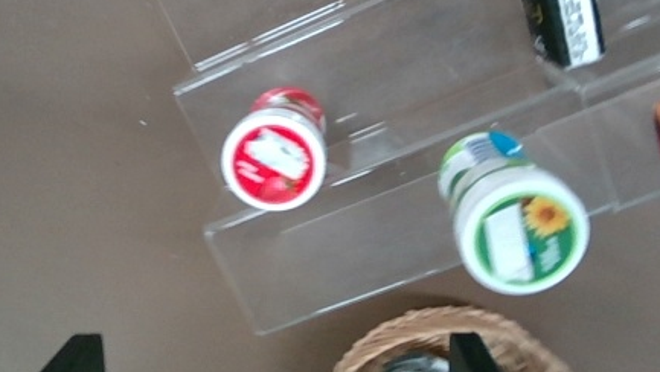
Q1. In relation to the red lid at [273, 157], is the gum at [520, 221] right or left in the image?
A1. right

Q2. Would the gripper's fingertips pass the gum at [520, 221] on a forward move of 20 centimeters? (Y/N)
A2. Y

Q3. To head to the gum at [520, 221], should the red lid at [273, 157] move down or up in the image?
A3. down

